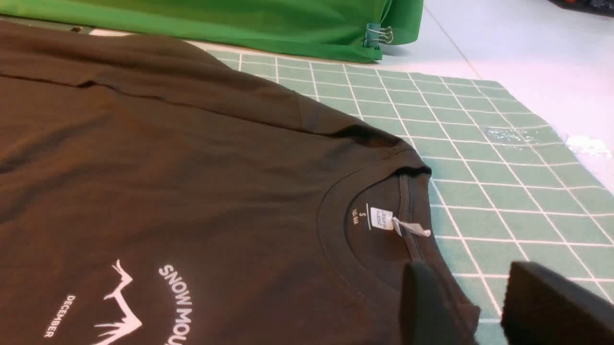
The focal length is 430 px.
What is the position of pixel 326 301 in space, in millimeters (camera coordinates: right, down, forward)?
(7, 80, 287)

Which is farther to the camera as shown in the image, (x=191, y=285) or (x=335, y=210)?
(x=335, y=210)

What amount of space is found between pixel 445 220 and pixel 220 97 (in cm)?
27.7

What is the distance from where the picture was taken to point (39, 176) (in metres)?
0.347

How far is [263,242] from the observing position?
1.046 ft

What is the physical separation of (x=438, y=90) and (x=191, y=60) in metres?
0.350

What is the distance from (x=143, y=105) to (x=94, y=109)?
0.048 m

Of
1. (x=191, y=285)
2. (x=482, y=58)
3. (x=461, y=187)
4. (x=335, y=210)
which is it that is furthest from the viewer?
(x=482, y=58)

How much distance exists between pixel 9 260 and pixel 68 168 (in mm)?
98

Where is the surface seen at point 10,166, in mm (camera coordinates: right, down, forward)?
(-250, -11, 357)

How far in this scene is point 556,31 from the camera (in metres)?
1.036

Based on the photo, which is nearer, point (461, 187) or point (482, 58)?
point (461, 187)

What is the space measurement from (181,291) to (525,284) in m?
0.229

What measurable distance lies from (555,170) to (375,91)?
0.806ft

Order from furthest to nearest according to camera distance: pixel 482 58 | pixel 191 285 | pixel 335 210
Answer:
1. pixel 482 58
2. pixel 335 210
3. pixel 191 285

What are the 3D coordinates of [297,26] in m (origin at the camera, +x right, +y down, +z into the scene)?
(-0.029, -0.235, 0.664)

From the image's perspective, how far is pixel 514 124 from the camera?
1.921 feet

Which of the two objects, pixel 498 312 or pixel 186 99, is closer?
pixel 498 312

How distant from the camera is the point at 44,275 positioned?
0.909ft

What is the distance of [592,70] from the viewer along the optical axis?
2.736ft

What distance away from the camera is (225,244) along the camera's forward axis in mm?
313

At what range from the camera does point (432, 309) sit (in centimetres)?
8.7

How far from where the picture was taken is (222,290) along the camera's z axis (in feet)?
0.925
